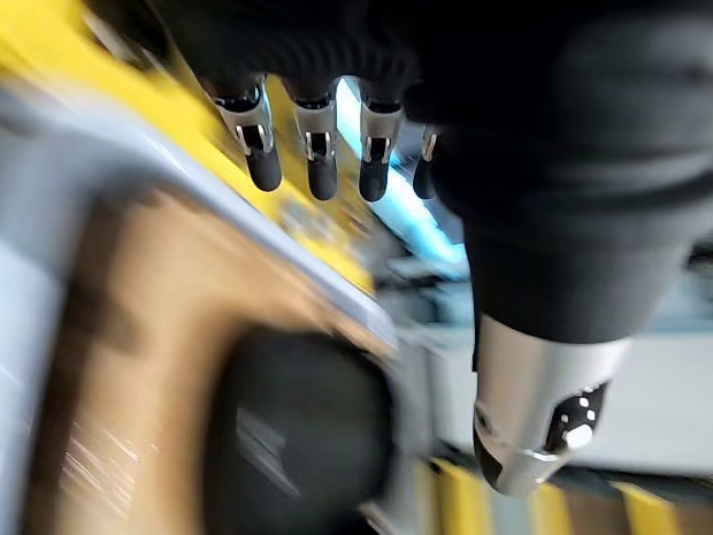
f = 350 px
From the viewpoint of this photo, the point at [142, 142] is 0.18m away.
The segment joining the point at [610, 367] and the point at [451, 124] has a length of 0.08m.
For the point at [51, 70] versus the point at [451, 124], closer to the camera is the point at [451, 124].
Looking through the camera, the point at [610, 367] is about 0.09m away.
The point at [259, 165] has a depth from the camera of 0.15m.
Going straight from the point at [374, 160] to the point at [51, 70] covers 0.37m.
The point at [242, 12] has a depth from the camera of 0.07m.
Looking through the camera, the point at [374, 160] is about 0.15m away.
